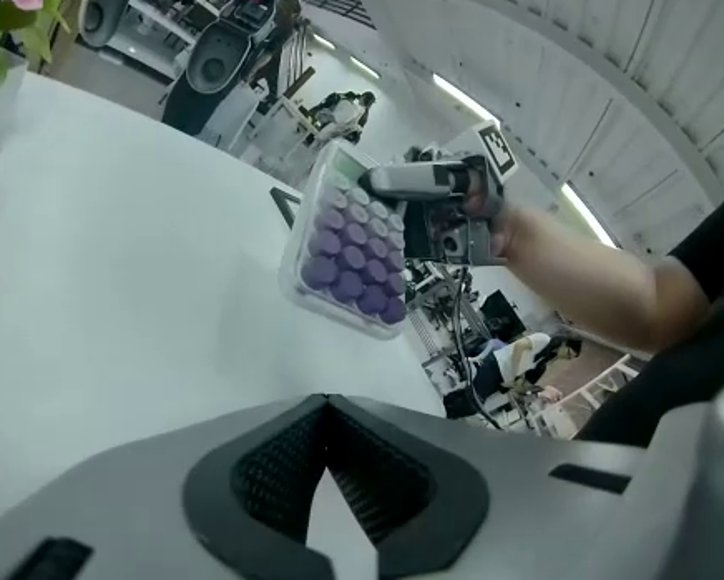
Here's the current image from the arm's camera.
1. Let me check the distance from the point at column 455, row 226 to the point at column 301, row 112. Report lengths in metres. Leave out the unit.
3.57
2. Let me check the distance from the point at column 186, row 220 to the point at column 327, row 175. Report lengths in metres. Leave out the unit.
0.17
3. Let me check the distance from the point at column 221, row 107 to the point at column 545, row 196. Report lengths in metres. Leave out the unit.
4.39
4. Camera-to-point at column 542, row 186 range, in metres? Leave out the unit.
3.25
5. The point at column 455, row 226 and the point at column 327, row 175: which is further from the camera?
point at column 455, row 226
